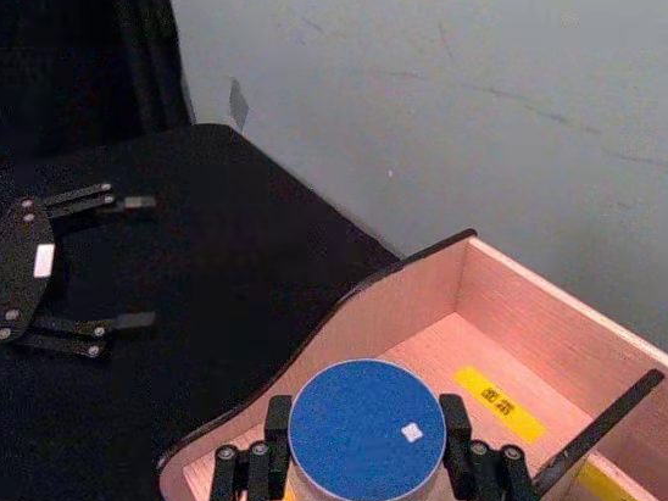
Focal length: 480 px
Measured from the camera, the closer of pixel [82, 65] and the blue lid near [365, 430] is the blue lid near [365, 430].
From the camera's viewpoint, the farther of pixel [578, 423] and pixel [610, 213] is pixel [610, 213].
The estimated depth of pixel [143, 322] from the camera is 24.5 centimeters.
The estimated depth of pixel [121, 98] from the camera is 80.6 centimeters.
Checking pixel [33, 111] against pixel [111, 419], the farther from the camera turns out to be pixel [33, 111].
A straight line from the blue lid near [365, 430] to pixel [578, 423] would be 14.1 centimeters long.
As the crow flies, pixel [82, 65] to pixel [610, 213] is 77.3 centimeters.
